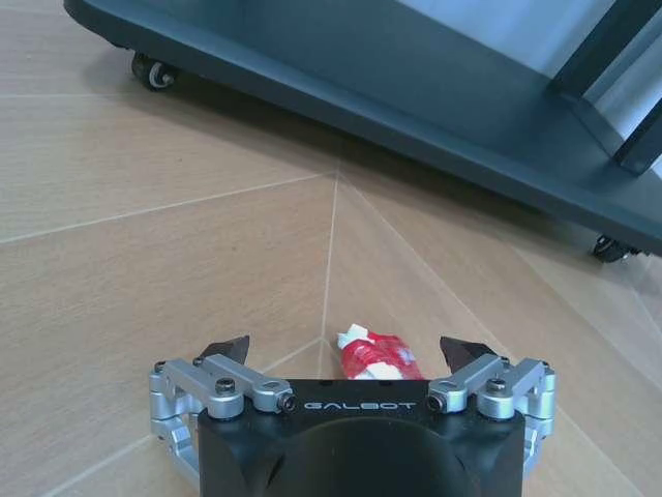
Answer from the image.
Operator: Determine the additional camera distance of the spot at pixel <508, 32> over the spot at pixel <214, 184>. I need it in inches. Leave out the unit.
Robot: 15.2
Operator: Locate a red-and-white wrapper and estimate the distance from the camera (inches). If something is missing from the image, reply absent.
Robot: <378, 355>, 9.4 inches
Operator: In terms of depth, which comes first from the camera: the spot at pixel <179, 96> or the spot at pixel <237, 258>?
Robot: spot at pixel <237, 258>
